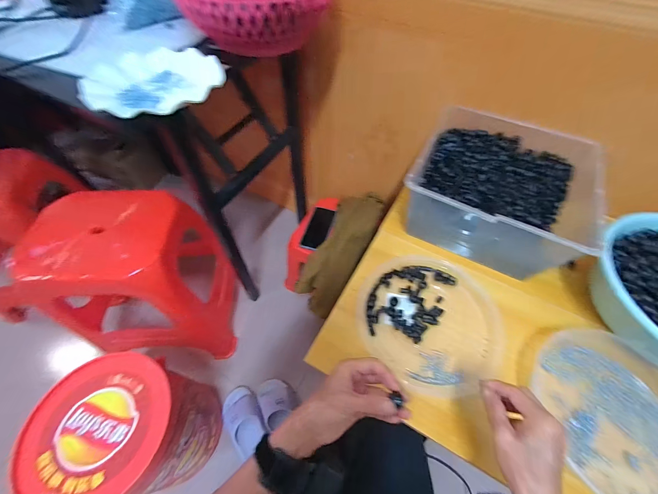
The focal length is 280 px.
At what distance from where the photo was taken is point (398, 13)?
56.4 cm

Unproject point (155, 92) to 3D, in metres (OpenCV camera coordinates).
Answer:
(-0.263, -0.234, 0.419)

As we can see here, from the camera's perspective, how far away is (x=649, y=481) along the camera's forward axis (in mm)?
355

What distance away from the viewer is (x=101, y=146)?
130.2 cm

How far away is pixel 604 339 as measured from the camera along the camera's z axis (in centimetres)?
46.0

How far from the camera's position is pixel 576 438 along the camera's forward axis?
0.378 meters

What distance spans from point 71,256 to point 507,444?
2.804 feet

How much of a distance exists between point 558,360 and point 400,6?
2.311ft

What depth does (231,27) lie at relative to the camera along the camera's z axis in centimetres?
42.8

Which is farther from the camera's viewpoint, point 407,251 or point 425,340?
point 407,251

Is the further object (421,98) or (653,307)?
(421,98)

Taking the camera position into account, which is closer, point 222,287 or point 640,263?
point 640,263

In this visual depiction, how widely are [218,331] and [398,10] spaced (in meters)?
0.926

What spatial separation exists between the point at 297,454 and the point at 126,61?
0.608 m

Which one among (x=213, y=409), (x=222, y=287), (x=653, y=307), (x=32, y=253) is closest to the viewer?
(x=653, y=307)

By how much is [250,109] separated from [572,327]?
0.809m

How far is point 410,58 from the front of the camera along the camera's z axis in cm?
62.4

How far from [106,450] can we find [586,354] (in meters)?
0.830

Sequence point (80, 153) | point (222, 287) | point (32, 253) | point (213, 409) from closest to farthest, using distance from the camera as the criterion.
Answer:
point (32, 253)
point (213, 409)
point (222, 287)
point (80, 153)

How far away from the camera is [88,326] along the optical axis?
2.712 feet

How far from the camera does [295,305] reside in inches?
41.50

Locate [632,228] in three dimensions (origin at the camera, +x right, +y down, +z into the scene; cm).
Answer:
(54.0, -3.3, 49.1)

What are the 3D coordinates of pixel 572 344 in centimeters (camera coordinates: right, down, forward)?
(40.0, 16.0, 45.3)
